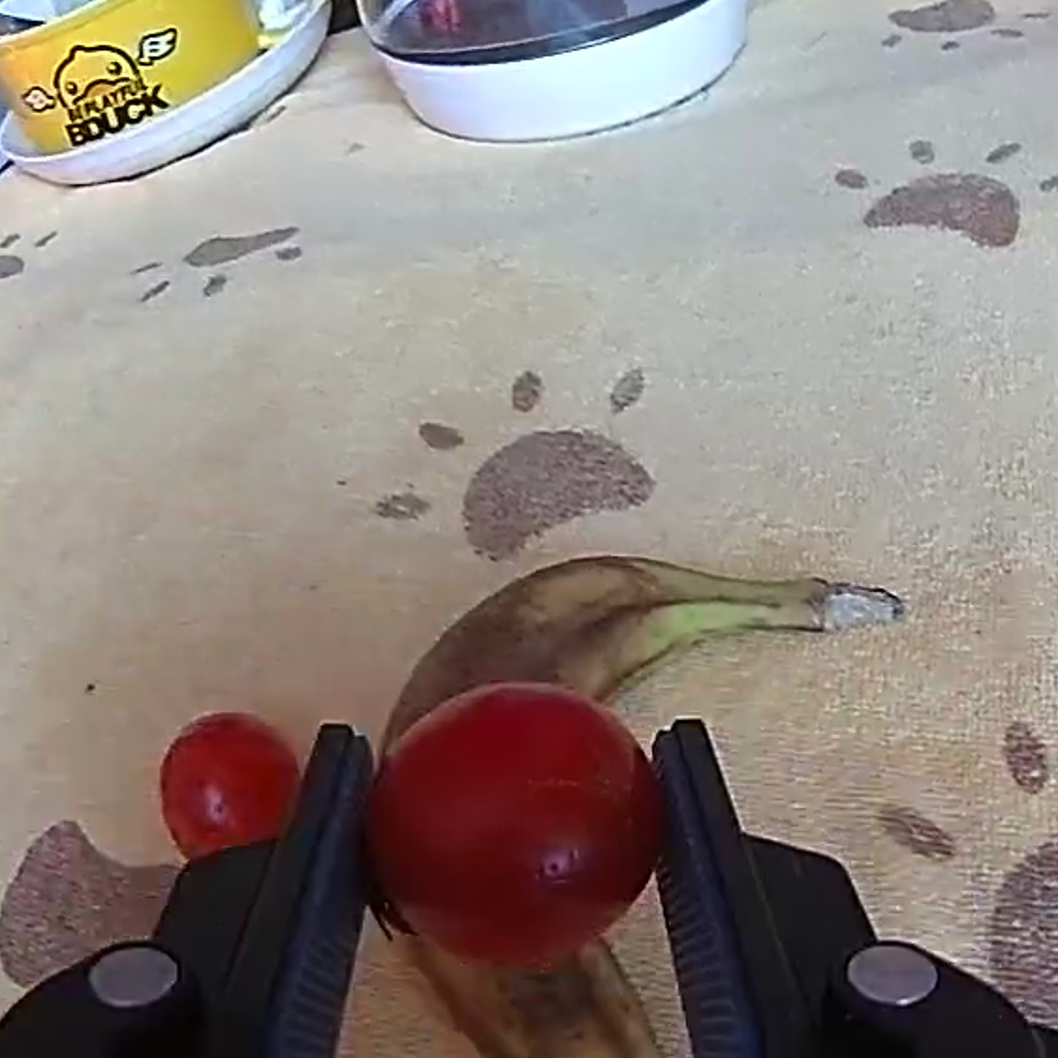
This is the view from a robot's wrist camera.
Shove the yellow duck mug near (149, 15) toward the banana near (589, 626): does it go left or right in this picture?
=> right
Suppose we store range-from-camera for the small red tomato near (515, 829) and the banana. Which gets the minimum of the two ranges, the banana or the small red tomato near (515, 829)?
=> the small red tomato
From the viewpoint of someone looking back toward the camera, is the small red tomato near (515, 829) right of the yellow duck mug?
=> no
